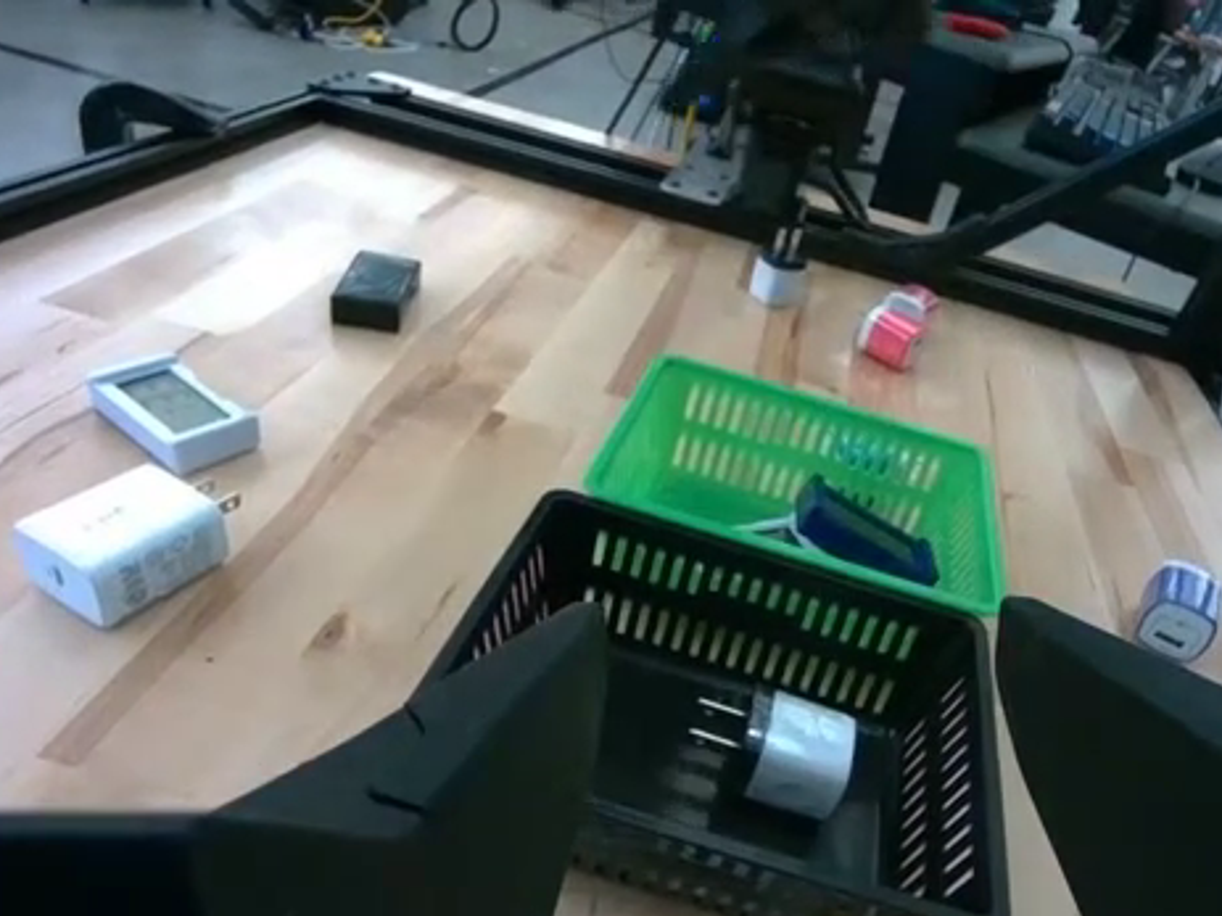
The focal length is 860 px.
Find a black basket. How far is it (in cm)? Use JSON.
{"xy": [735, 621], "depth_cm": 29.4}
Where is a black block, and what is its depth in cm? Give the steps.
Location: (378, 286)
Edge pixels: (338, 284), (410, 298)
Span in pixels = √((410 - 338)² + (298 - 284)²) = 73 px
Physical span ≈ 3.7 cm
Distance = focal length · physical span / span in pixels = 860 · 3.7 / 73 = 43.6 cm
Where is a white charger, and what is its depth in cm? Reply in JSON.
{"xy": [114, 550], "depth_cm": 25.9}
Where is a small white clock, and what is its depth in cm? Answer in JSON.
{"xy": [188, 426], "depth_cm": 33.3}
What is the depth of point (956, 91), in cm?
89.1
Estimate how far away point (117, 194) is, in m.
0.495
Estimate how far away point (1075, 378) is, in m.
0.609
